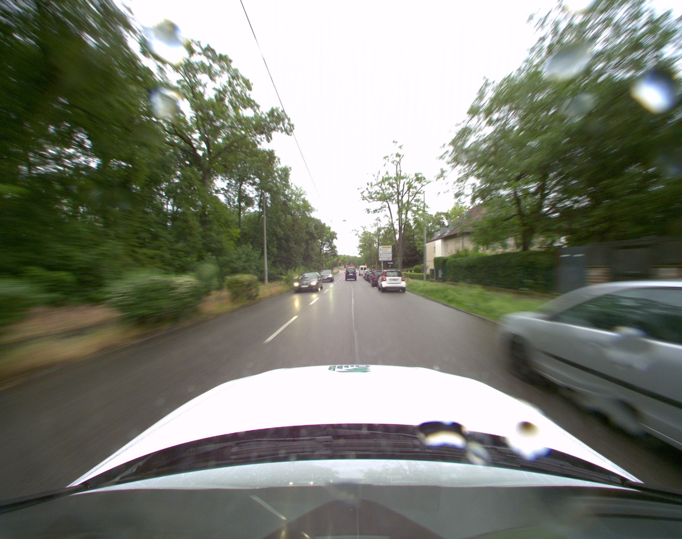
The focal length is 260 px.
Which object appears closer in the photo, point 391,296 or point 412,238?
point 391,296

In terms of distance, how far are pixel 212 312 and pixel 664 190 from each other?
14.2m

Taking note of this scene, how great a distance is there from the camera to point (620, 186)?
804cm

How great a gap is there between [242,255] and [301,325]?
19884 millimetres

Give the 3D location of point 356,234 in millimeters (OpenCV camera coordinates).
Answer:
(2415, -7606, 59214)

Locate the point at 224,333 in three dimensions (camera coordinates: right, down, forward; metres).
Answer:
(-3.10, 1.65, 6.48)

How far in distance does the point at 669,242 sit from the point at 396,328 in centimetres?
762

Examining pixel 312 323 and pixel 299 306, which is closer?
pixel 312 323

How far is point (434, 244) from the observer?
4327cm

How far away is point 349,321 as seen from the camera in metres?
7.34

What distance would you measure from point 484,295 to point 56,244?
18.5m

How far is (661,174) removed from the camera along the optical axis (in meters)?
7.94

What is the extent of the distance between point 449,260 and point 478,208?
602 cm

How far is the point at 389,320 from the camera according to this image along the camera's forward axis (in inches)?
299

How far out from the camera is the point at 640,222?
8055mm

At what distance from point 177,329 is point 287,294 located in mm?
9433

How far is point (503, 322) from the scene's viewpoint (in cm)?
394

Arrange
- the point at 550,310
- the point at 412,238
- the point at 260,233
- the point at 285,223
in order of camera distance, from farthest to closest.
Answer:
the point at 412,238 → the point at 285,223 → the point at 260,233 → the point at 550,310

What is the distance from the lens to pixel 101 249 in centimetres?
1236

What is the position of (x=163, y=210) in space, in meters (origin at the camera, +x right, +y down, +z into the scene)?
(-14.00, -4.37, 19.56)

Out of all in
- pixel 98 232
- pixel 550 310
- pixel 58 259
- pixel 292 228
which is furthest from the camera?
pixel 292 228

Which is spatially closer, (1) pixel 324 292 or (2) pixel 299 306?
(2) pixel 299 306

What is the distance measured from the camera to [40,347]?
4.43 metres
